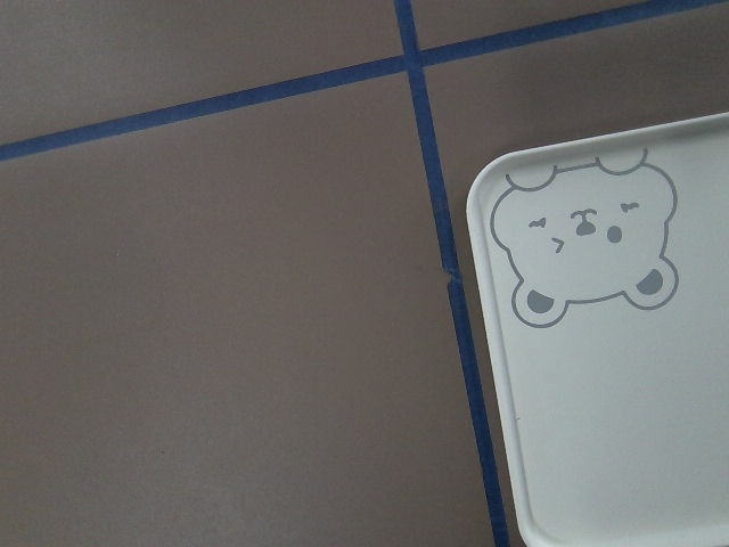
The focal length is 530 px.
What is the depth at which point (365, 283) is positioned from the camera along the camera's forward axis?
0.34 meters

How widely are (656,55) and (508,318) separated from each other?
18.2 cm

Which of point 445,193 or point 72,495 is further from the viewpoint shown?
point 72,495

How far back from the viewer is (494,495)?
13.75 inches

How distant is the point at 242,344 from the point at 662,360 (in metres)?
0.27

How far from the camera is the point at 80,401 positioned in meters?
0.36

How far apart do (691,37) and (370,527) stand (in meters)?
0.37

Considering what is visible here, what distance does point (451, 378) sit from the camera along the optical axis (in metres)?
0.34

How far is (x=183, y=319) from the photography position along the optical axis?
13.91 inches

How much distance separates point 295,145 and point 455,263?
12.7cm

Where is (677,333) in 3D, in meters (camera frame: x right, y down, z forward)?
(0.195, 0.036, 0.331)

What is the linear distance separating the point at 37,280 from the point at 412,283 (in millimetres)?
253

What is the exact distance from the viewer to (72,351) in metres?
0.36

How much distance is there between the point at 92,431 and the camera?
365 millimetres

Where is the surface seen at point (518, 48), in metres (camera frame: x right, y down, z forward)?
(0.094, -0.139, 0.323)

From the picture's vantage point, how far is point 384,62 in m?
0.33

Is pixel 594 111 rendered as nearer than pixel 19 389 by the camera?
Yes

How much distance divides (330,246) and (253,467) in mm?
159

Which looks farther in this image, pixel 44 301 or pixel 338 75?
pixel 44 301

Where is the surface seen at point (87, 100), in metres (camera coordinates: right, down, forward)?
(-0.181, -0.114, 0.344)

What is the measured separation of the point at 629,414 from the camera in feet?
1.11
